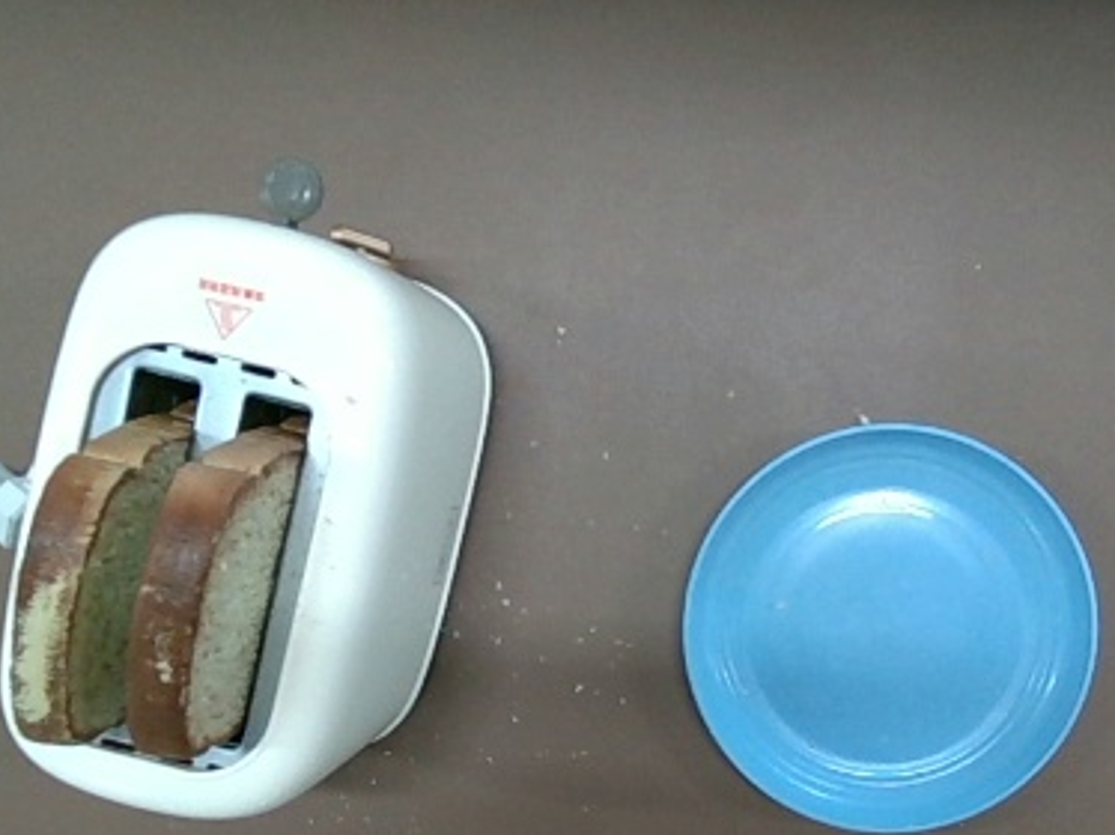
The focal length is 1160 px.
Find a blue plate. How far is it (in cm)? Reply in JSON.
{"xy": [889, 630], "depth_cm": 57.2}
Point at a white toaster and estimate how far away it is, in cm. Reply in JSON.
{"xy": [260, 323], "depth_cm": 41.1}
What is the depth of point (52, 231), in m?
0.568
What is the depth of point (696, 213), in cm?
56.5
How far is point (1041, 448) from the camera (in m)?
0.573
